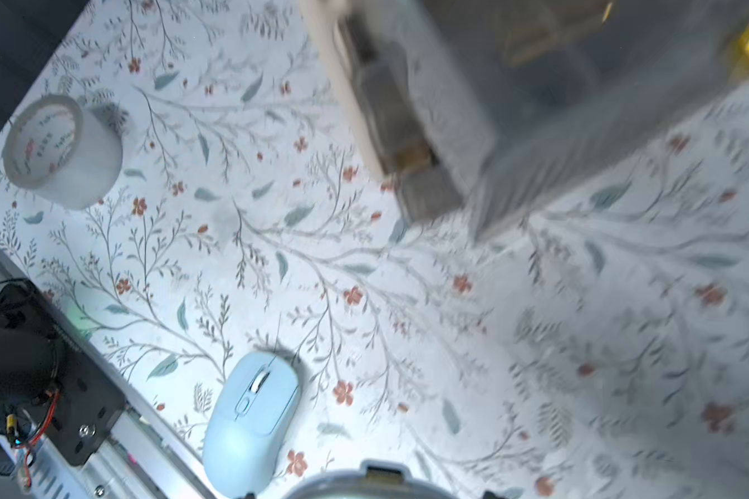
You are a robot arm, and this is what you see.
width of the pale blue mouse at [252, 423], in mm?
56 mm.
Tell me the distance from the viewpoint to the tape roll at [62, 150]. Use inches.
15.1 in.
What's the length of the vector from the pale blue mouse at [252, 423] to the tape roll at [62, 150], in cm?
34.2 cm.
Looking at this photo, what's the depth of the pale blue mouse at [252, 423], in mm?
276 mm.
